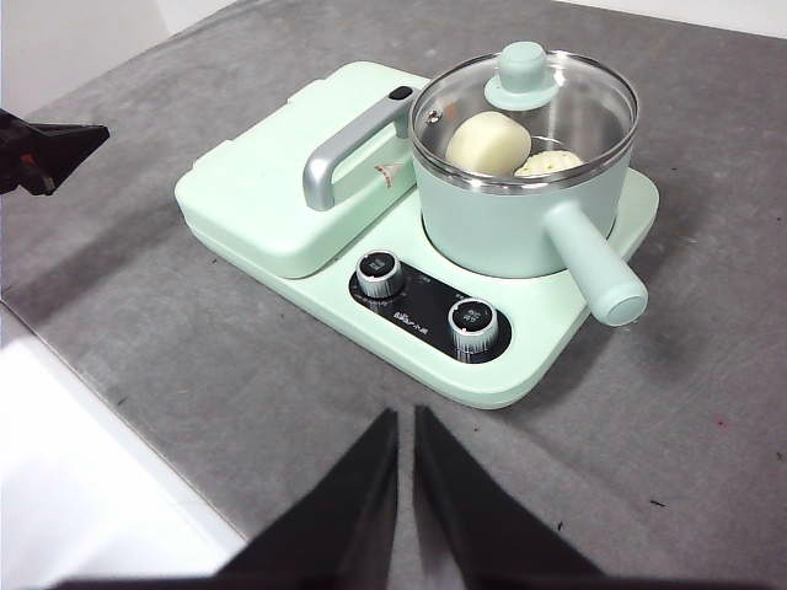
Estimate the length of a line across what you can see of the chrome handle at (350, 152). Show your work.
Physical size: about 12.7 cm
Edges: (305, 196), (414, 93)
Size in the image = sqrt((414 - 305)^2 + (196 - 93)^2) = 150 px
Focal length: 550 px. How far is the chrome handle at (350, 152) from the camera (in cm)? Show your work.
Depth = focal length * physical size / size in the image = 550 * 12.7 / 150 = 46.6 cm
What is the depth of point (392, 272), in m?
0.400
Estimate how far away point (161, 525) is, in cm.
37.9
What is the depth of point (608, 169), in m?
0.354
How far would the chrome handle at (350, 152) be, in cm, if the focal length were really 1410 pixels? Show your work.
Depth = focal length * physical size / size in the image = 1410 * 12.7 / 150 = 119.4 cm
